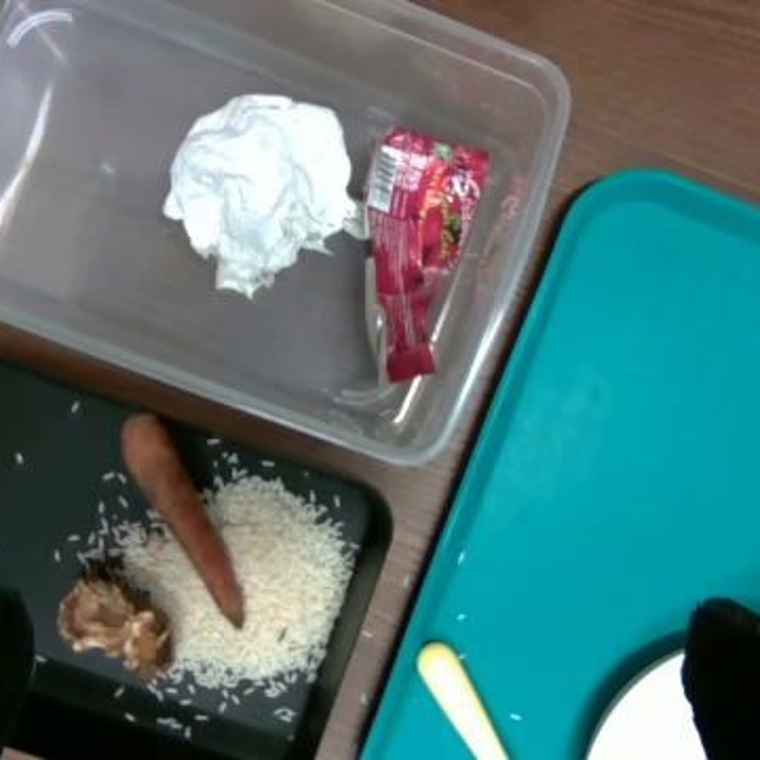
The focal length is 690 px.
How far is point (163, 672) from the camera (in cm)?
38.0
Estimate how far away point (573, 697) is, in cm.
39.0
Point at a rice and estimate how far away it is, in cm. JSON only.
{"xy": [286, 547], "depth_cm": 38.4}
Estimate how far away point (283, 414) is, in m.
0.296
